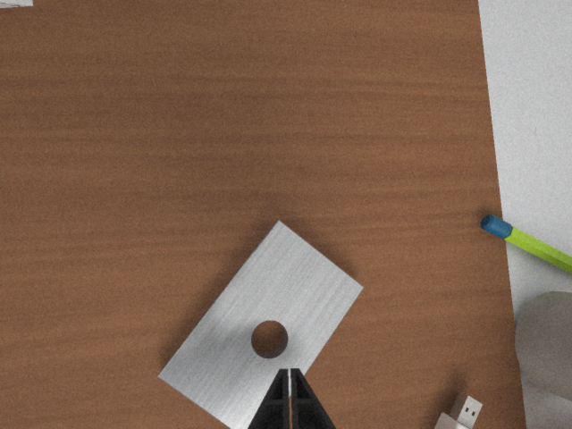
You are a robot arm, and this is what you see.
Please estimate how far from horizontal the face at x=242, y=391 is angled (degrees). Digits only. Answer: 0
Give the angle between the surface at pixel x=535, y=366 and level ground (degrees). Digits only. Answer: 90
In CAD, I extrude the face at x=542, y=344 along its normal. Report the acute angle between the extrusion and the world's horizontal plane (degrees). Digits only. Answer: 0
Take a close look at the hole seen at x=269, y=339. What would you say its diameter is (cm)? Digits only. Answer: 1.5
